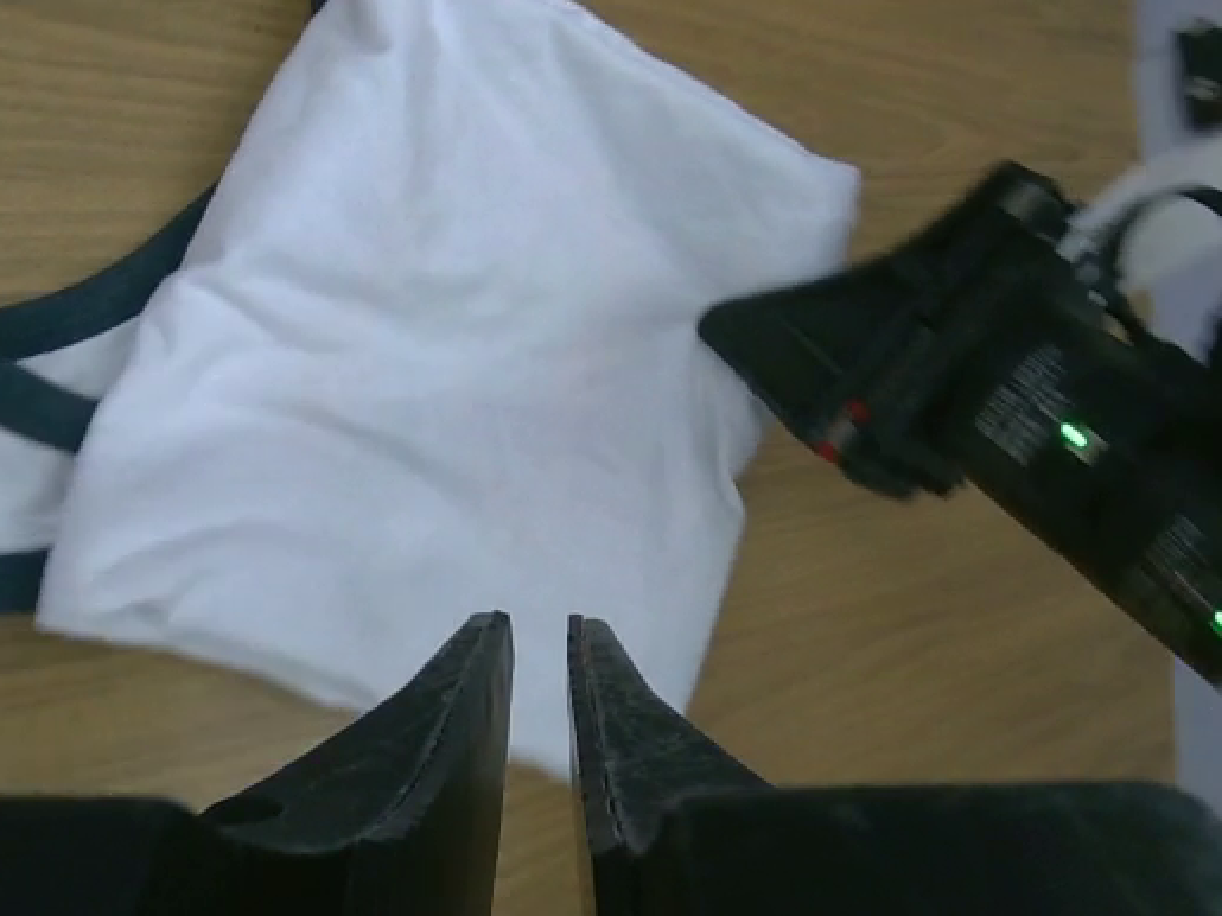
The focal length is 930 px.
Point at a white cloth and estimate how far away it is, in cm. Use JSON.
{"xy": [421, 397], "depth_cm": 30.3}
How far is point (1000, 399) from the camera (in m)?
0.257
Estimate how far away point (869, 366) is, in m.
0.277
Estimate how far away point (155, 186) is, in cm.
26.5
